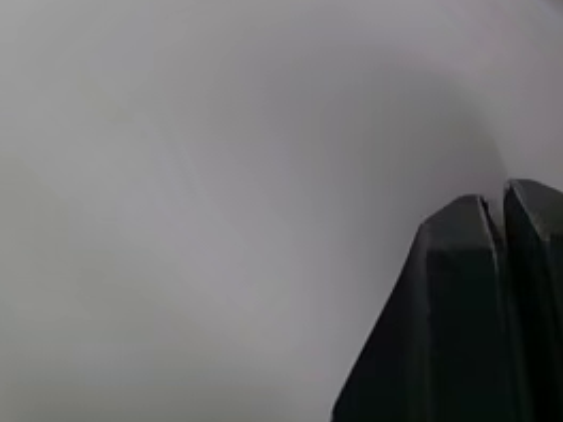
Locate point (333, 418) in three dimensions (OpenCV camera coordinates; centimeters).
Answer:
(0.4, 1.6, 6.6)

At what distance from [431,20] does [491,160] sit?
0.91 inches

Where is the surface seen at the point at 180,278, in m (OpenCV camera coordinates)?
(-0.012, 0.008, 0.107)

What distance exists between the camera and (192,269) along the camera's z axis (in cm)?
10.8

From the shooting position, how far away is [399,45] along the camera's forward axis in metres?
0.12

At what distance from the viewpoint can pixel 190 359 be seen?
0.10m

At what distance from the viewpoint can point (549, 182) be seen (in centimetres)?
10.5

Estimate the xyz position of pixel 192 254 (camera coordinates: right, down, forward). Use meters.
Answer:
(-0.011, 0.005, 0.108)

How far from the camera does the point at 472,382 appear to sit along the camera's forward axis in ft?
0.20

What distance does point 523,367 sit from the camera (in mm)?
65

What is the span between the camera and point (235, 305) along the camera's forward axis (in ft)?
0.34

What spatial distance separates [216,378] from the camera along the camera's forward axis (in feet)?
0.33

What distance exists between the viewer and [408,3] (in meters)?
0.12
